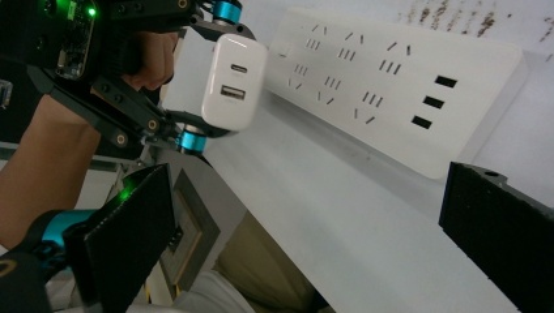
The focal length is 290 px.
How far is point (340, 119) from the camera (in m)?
0.225
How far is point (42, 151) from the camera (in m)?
0.270
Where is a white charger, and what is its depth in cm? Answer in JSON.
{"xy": [237, 71], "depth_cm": 14.6}
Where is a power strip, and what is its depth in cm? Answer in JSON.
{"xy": [412, 86], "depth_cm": 18.9}
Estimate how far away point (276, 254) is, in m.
0.467
